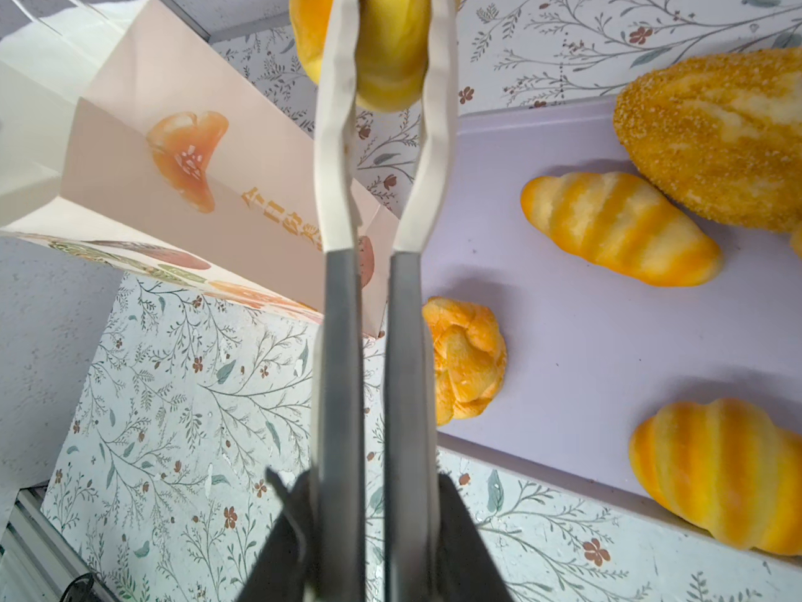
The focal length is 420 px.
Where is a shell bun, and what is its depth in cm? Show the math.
Position in the image: (739, 491)
Edge pixels: (710, 534), (776, 425)
Size in the image = √((776 - 710)² + (534 - 425)²) = 127 px
Real size ≈ 6.2 cm
Distance from the camera = focal length · real size / size in the image = 420 · 6.2 / 127 = 20.5 cm
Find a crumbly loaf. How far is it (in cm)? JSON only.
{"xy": [791, 134], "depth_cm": 22.1}
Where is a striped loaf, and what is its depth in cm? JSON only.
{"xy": [618, 228], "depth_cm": 27.5}
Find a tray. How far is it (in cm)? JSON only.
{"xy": [624, 349], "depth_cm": 28.4}
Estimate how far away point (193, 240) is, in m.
0.222
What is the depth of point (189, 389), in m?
0.495
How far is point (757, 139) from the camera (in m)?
0.226
